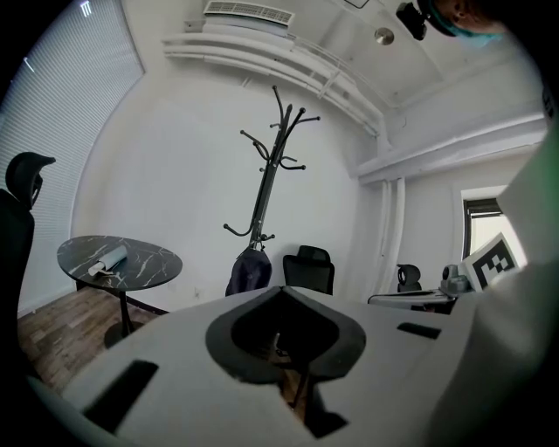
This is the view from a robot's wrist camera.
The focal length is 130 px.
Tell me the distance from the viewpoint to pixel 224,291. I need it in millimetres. Roughly 1054 mm.
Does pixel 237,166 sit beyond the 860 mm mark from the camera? yep
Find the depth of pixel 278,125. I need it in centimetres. Pixel 278,125 sits about 64.3 cm away.
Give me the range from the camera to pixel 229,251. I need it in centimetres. Roughly 107.7 cm from the viewpoint.
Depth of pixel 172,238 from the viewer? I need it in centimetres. It's 92.8 cm away.
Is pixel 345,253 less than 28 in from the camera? nope
